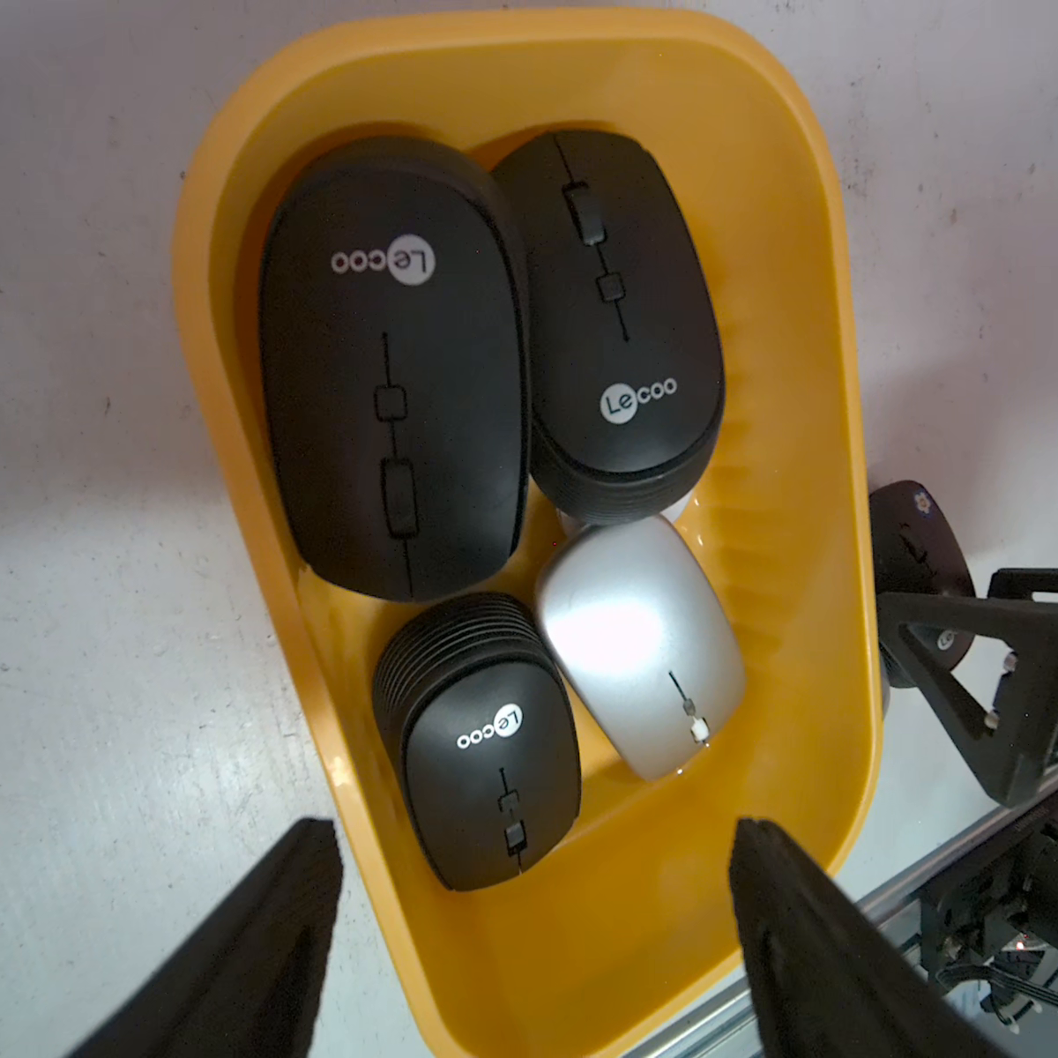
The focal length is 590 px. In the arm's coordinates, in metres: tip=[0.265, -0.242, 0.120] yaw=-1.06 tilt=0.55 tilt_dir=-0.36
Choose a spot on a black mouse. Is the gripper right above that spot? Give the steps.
Black mouse: at (625, 343)
Spot straight below the gripper: (405, 669)
Offset right in the picture ~ 0.049 m
Offset up in the picture ~ 0.084 m
Picture right, in the arm's axes = (cos(yaw), sin(yaw)) = (cos(-1.06), sin(-1.06)) = (0.489, -0.872)
Picture up, in the arm's axes = (-sin(yaw), cos(yaw)) = (0.872, 0.489)
Move = offset right * picture right + offset up * picture up = 0.049 * (0.489, -0.872) + 0.084 * (0.872, 0.489) = (0.097, -0.002) m
Goal = tip + move = (0.265, -0.242) + (0.097, -0.002) = (0.362, -0.244) m
Length of the move = sqrt(0.097**2 + (-0.002)**2) = 0.097 m
Lined up (within 0.02 m)? 0.097 >= 0.02, so no
